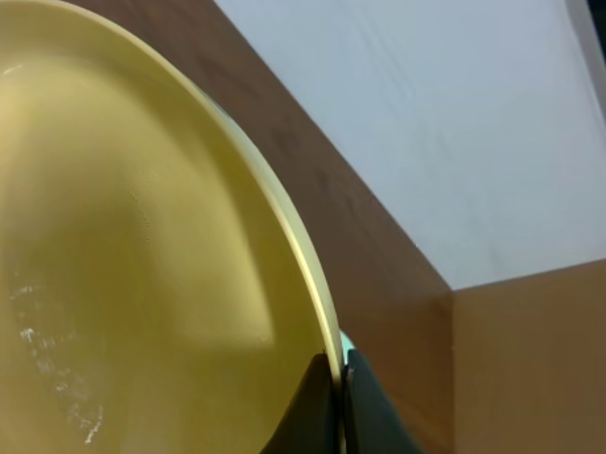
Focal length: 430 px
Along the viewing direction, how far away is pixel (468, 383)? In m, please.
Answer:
0.753 meters
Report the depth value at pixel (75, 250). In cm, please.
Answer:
14.3 centimeters
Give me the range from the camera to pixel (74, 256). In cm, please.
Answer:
14.4 centimeters
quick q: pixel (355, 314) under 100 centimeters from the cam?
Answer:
Yep
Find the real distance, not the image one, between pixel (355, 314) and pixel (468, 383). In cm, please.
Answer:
31.5 centimeters
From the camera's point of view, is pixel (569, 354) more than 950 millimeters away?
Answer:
Nope
